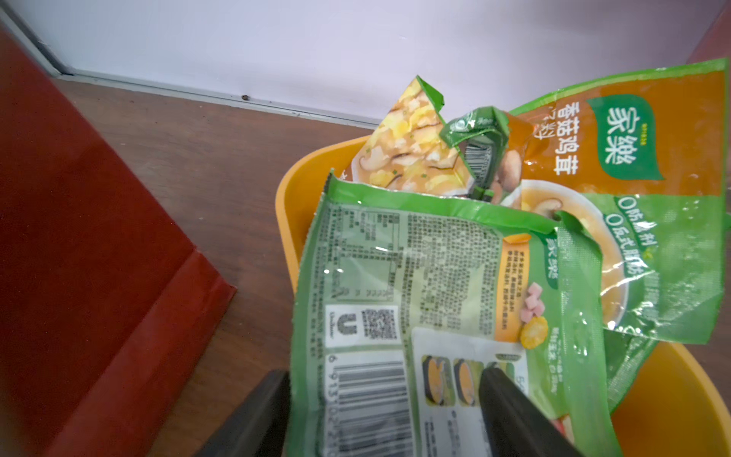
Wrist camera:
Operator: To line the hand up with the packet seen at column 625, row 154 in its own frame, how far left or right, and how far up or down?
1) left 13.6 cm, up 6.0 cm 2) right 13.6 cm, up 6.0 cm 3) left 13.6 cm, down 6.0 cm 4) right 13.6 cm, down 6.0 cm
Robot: 2
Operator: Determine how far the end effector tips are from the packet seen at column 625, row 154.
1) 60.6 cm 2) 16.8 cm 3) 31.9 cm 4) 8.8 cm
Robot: 2
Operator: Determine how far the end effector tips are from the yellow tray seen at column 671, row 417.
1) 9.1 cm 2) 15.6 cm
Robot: 2
